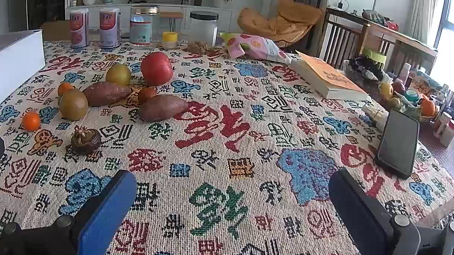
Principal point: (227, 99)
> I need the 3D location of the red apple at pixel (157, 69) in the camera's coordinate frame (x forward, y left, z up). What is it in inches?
15.8, 5.4, 2.7
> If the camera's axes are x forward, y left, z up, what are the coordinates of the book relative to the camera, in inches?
19.5, -9.0, 2.1
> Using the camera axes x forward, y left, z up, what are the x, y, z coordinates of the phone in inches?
12.4, -11.4, -3.0
